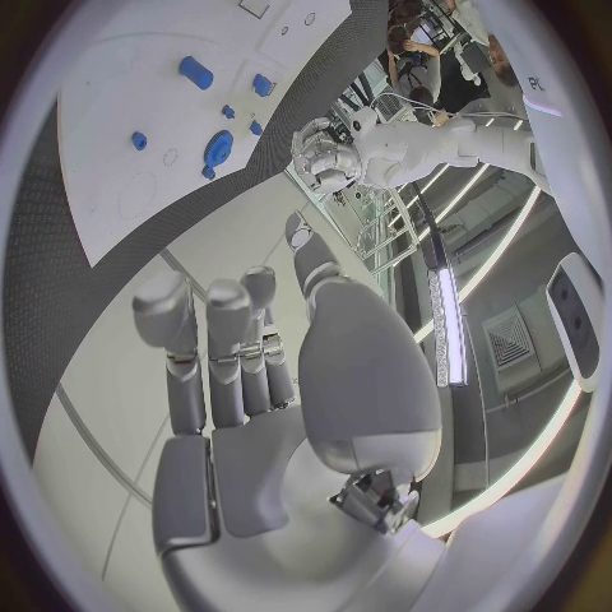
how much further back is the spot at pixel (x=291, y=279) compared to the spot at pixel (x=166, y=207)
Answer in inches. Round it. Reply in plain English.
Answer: Roughly 36 inches.
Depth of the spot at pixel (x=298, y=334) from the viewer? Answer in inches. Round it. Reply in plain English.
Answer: Depth: 43 inches.
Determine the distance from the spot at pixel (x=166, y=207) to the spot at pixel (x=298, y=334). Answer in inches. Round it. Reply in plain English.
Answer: Close to 38 inches.
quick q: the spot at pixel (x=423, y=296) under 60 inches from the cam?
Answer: no
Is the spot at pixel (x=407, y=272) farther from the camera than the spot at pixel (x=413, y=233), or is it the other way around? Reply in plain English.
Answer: It's the spot at pixel (x=407, y=272).
